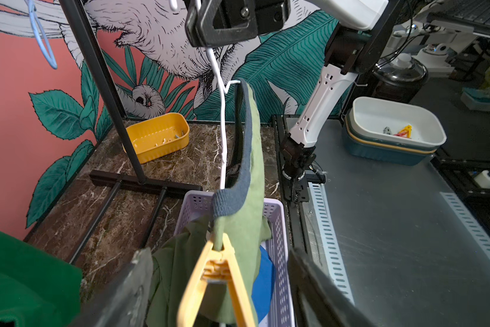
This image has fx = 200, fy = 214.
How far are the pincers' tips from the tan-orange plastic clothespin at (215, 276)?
15 millimeters
